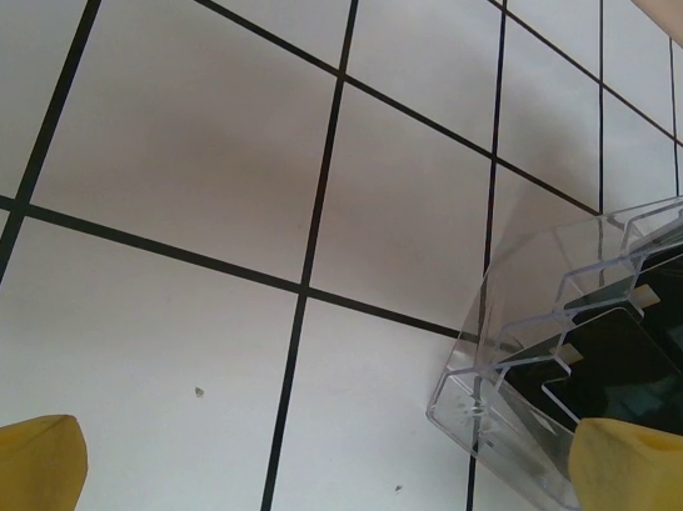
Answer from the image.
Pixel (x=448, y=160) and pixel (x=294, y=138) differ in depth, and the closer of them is pixel (x=294, y=138).
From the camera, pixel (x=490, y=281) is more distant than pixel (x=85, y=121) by 92 millimeters.
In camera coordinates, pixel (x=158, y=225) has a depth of 166 millimeters.
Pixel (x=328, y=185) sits 208 millimeters from the camera.
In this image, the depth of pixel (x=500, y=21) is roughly 297 millimeters.
